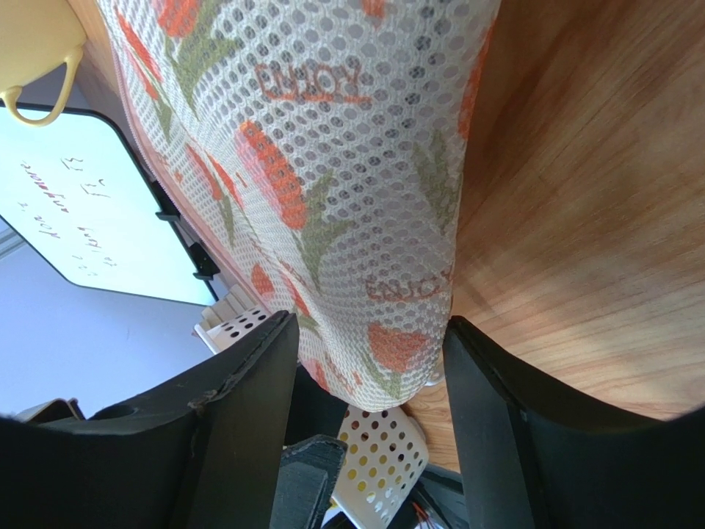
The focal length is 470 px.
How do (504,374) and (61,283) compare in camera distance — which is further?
(61,283)

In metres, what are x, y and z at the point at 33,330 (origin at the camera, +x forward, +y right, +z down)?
(0.907, -0.600, 0.125)

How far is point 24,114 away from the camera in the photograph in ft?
1.524

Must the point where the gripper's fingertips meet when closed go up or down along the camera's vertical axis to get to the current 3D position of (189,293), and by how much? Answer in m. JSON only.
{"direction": "down", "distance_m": 0.033}

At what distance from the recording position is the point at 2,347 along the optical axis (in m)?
0.886

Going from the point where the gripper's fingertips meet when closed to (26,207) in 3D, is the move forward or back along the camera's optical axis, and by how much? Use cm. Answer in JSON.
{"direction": "forward", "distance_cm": 52.5}

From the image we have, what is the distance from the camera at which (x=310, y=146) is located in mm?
89

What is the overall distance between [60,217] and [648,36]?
75.3 centimetres

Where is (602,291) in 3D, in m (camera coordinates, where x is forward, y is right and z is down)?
(0.127, 0.069, 0.007)

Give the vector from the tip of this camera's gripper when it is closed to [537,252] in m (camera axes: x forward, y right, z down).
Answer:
(-0.011, 0.051, -0.020)

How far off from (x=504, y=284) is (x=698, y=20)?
0.332 feet

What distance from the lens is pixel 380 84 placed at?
74mm

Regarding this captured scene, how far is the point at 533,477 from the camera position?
62mm

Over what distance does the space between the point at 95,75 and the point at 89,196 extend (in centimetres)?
16.3

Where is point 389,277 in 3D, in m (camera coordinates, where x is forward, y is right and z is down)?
(0.106, 0.008, 0.003)

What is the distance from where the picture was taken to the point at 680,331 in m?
0.114

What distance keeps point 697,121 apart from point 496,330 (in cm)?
11.8

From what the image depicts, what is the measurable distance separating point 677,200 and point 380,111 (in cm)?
6.6

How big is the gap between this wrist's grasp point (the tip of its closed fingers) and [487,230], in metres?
0.048

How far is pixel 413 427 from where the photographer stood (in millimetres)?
373

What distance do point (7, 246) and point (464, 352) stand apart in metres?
1.050

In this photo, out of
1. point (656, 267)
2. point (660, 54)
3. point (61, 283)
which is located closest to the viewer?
point (660, 54)

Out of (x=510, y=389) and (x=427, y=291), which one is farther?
(x=427, y=291)

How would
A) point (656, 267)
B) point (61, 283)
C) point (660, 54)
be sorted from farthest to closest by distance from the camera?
point (61, 283)
point (656, 267)
point (660, 54)

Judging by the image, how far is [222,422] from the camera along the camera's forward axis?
3.10 inches

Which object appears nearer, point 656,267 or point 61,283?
point 656,267

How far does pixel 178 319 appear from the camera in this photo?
0.979 meters
